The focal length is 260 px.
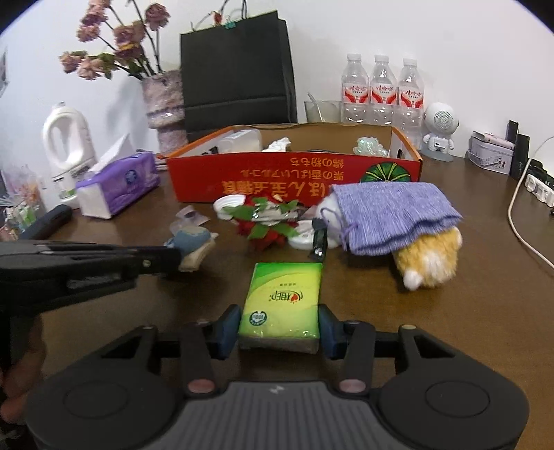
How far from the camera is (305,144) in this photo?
459mm

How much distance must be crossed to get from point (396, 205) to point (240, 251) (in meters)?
0.149

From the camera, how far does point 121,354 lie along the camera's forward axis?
69 mm

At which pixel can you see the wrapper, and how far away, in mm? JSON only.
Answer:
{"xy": [194, 245], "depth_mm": 190}

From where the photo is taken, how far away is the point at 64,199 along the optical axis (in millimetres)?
403

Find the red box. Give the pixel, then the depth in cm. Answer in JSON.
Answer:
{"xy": [294, 178], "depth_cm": 28.1}

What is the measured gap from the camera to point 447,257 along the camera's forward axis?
158 mm

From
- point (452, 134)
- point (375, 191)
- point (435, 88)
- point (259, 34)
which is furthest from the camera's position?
point (452, 134)

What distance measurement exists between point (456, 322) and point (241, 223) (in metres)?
0.202

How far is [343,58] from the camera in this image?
0.459 meters

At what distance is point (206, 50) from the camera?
43.0cm

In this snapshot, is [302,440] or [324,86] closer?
[302,440]

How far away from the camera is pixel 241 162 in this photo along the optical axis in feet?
0.924

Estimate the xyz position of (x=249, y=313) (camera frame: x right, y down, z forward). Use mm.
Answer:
(-15, 34, 133)

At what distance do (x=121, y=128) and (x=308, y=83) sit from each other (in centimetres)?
67.0

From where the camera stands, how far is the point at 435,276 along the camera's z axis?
16.2cm

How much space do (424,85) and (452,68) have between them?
11.1 centimetres

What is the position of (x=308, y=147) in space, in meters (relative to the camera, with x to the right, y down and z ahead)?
(0.058, -0.192, 0.461)

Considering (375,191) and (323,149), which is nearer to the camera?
(375,191)
